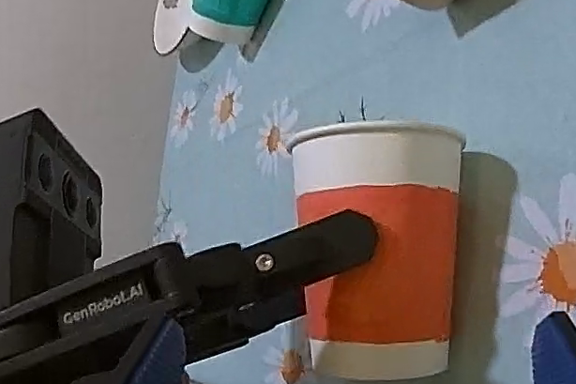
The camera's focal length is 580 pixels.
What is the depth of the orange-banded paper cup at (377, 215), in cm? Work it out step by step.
Real size ≈ 9.3 cm
Opposite edges: (377, 122), (377, 379)
Apparent size = 379 - 122 = 257 px
Depth = focal length × real size / apparent size = 580 × 9.3 / 257 = 21.0 cm
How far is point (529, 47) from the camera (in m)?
0.229
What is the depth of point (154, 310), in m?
0.151
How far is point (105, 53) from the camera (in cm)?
84.0
